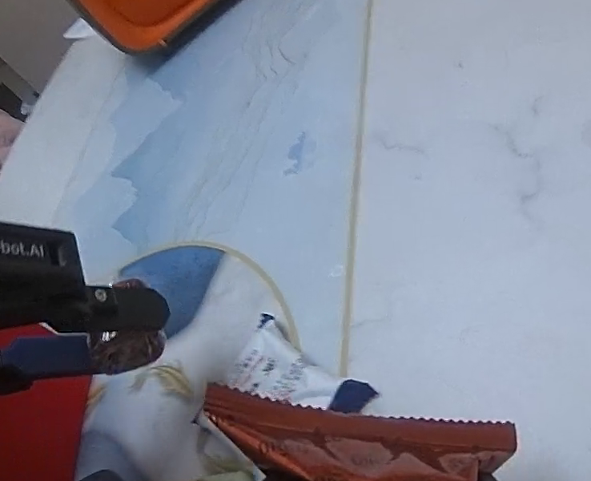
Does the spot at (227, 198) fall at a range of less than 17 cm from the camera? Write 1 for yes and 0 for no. 0
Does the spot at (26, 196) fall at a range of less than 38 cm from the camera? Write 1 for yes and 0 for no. 0
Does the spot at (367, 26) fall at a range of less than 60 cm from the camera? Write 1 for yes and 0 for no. 1
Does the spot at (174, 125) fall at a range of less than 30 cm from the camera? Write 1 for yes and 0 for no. 0
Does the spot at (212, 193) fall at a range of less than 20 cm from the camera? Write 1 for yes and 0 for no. 0
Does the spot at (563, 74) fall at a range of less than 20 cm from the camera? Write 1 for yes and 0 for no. 0
